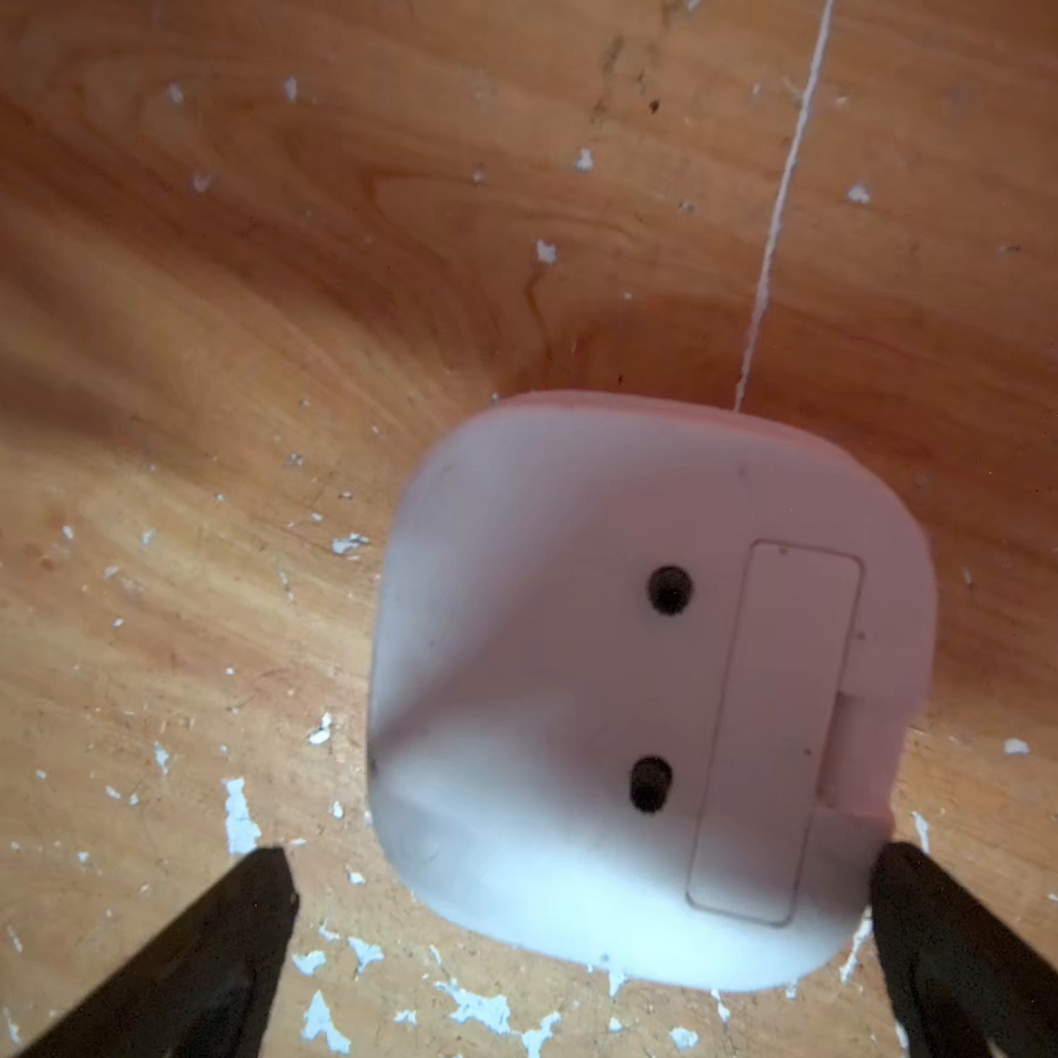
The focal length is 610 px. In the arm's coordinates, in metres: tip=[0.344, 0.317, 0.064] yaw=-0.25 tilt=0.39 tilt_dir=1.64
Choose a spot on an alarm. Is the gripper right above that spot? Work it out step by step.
Alarm: at (627, 687)
Going straight down, the gripper lands at: (592, 866)
Gap right in the picture ≈ 0.005 m
Gap up in the picture ≈ 0.028 m
Picture right, in the arm's axes = (cos(yaw), sin(yaw)) = (cos(-0.25), sin(-0.25)) = (0.969, -0.247)
Picture up, in the arm's axes = (-sin(yaw), cos(yaw)) = (0.247, 0.969)
Move = gap right * picture right + gap up * picture up = 0.005 * (0.969, -0.247) + 0.028 * (0.247, 0.969) = (0.012, 0.026) m
Goal = tip + move = (0.344, 0.317) + (0.012, 0.026) = (0.356, 0.343) m
Length of the move = sqrt(0.012^2 + 0.026^2) = 0.029 m
Lined up (within 0.02 m)? 0.029 >= 0.02, so no
